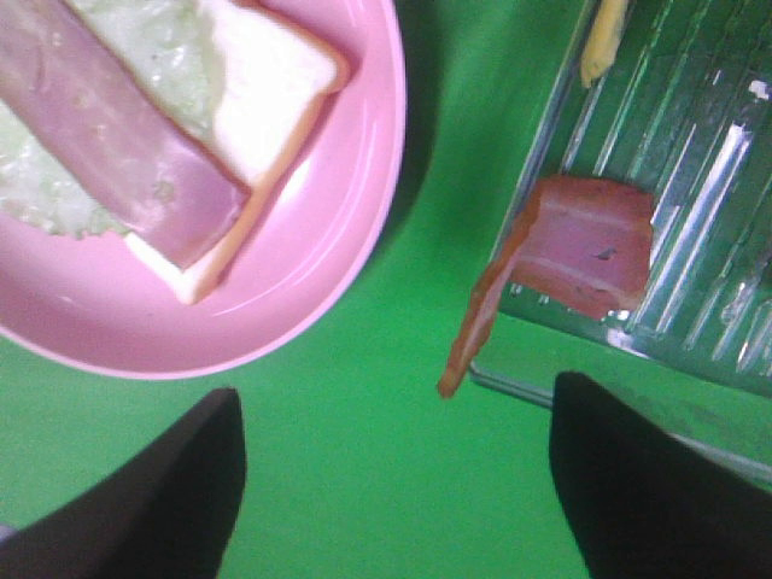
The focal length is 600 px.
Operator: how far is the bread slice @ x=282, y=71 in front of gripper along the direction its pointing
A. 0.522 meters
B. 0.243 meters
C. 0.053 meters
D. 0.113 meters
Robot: D
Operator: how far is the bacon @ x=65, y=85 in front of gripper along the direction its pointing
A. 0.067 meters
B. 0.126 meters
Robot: B
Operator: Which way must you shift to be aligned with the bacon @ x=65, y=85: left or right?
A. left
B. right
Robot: A
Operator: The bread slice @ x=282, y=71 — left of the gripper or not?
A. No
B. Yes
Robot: B
